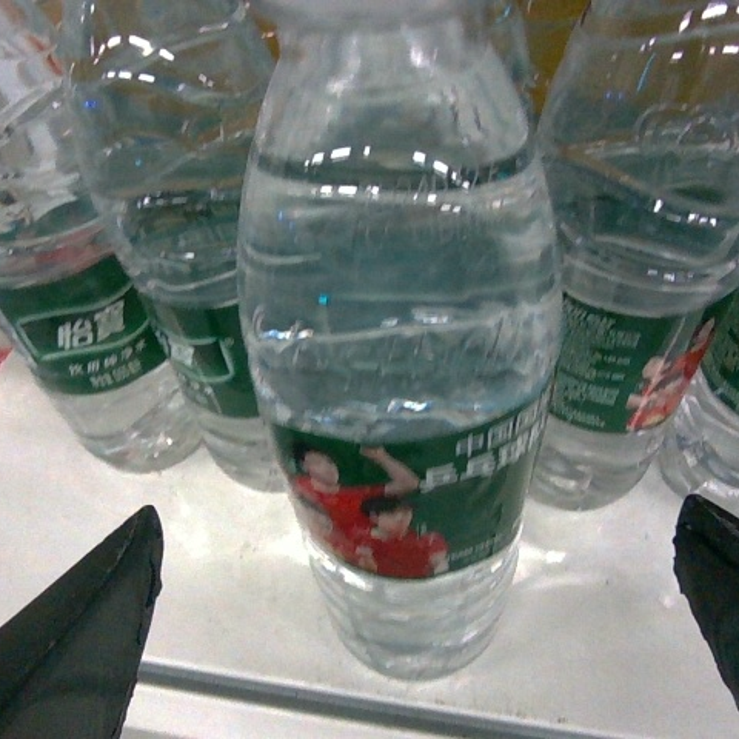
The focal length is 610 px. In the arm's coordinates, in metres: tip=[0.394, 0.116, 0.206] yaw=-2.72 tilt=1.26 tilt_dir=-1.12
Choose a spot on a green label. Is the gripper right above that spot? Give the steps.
Green label: pixel (408, 508)
Where the gripper would land: (422, 726)
Error right in the image ≈ 0.000 m
Error up in the image ≈ 0.009 m
Image right, in the arm's axes = (cos(yaw), sin(yaw)) = (cos(-2.72), sin(-2.72)) = (-0.912, -0.409)
Image up, in the arm's axes = (-sin(yaw), cos(yaw)) = (0.409, -0.912)
Move = error right × image right + error up × image up = 0.000 × (-0.912, -0.409) + 0.009 × (0.409, -0.912) = (0.004, -0.008) m
Target = tip + move = (0.394, 0.116) + (0.004, -0.008) = (0.398, 0.108) m
Distance to move = √(0.004² + (-0.008)²) = 0.009 m
Lined up (within 0.02 m)? 0.009 < 0.02, so yes
